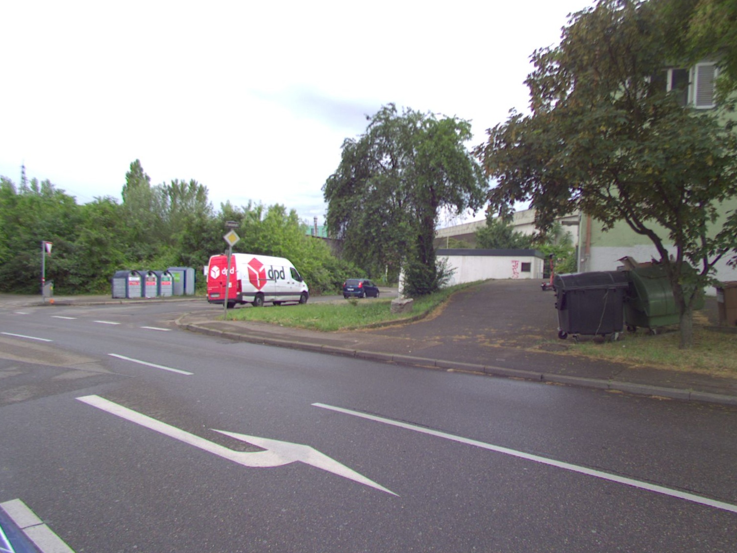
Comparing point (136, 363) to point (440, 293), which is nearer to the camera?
point (136, 363)

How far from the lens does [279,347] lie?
11637 millimetres

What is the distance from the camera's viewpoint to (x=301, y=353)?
10.9 metres

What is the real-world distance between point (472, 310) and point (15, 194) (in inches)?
1779

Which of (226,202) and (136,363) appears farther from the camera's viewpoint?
(226,202)

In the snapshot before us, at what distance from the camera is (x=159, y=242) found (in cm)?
4294

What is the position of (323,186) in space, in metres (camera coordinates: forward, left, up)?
(18.43, 1.67, 3.29)

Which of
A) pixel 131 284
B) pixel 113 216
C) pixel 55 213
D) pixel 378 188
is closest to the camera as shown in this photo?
pixel 378 188

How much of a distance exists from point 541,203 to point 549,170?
7.85ft

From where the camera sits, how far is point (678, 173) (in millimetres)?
7991

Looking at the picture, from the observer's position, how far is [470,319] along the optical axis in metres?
13.4

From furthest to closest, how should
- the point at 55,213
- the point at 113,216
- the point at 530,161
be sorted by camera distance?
the point at 55,213
the point at 113,216
the point at 530,161

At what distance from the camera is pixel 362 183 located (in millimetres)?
18201

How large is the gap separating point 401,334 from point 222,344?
445cm

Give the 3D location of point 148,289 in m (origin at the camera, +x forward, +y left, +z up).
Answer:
(30.73, 13.63, -0.78)

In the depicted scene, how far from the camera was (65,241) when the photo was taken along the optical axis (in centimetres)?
3783

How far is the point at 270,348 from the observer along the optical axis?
38.6ft

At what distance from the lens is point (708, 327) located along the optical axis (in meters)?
9.86

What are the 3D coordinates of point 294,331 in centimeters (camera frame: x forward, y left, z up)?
(1353, 202, -147)

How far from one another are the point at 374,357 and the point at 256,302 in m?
15.0

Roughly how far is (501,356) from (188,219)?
1326 inches

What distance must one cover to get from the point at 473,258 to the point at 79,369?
90.4 ft

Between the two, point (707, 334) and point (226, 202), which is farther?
point (226, 202)
